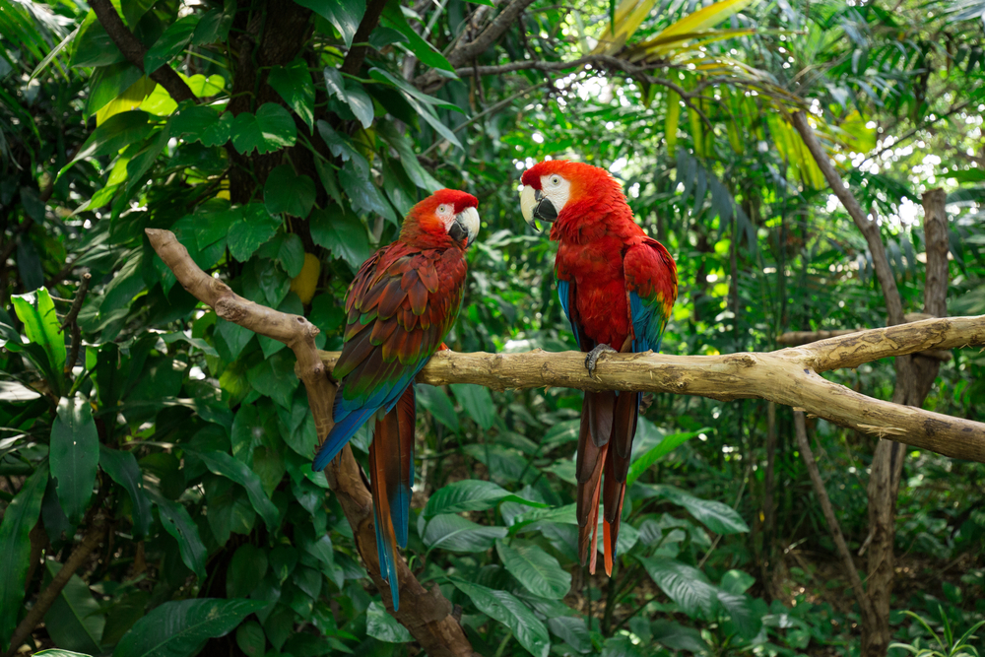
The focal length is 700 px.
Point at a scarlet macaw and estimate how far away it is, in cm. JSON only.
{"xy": [398, 352], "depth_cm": 126.6}
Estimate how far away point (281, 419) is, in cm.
148.3
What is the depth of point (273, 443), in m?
1.510
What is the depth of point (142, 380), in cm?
156.7
